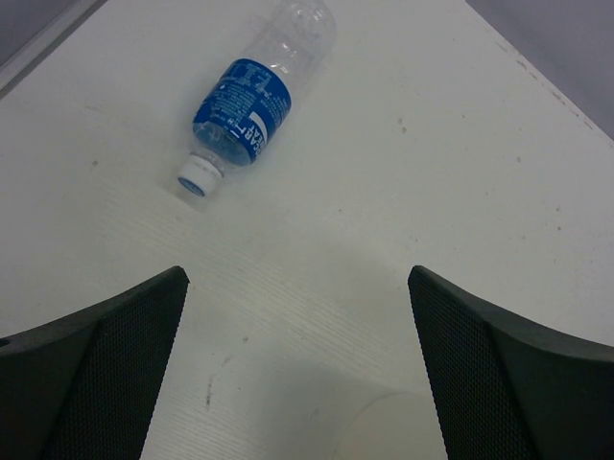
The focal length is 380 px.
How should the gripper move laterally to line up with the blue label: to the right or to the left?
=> left
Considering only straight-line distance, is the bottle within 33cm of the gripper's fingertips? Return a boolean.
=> true
